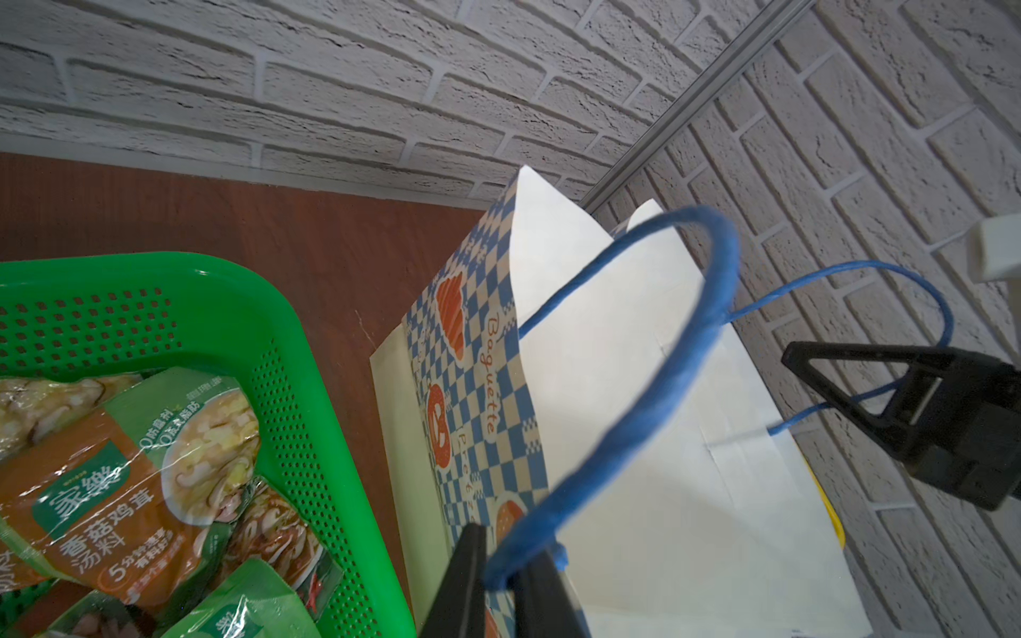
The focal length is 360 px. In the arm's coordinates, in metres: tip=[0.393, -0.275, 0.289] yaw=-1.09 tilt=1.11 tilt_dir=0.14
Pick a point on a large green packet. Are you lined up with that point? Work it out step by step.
Large green packet: at (253, 607)
Spot straight below the gripper: (338, 543)
Offset right in the image ~ -0.038 m
Offset up in the image ~ -0.032 m
Image right, in the arm's axes = (cos(yaw), sin(yaw)) = (cos(-1.09), sin(-1.09)) = (0.462, -0.887)
Image up, in the arm's axes = (-sin(yaw), cos(yaw)) = (0.887, 0.462)
Move = offset right * image right + offset up * image up = -0.038 * (0.462, -0.887) + (-0.032) * (0.887, 0.462) = (-0.046, 0.019) m
Goal = tip + move = (0.393, -0.275) + (-0.046, 0.019) = (0.347, -0.256) m
Length of the move = sqrt((-0.046)**2 + 0.019**2) = 0.050 m
Lined up (within 0.02 m)? 0.050 >= 0.02, so no
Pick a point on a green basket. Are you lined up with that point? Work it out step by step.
Green basket: at (118, 313)
Spot straight below the gripper: (338, 543)
Offset right in the image ~ -0.160 m
Offset up in the image ~ 0.122 m
Image right, in the arm's axes = (cos(yaw), sin(yaw)) = (cos(-1.09), sin(-1.09)) = (0.462, -0.887)
Image up, in the arm's axes = (-sin(yaw), cos(yaw)) = (0.887, 0.462)
Move = offset right * image right + offset up * image up = -0.160 * (0.462, -0.887) + 0.122 * (0.887, 0.462) = (0.034, 0.198) m
Goal = tip + move = (0.393, -0.275) + (0.034, 0.198) = (0.427, -0.077) m
Length of the move = sqrt(0.034**2 + 0.198**2) = 0.201 m
Lined up (within 0.02 m)? 0.201 >= 0.02, so no
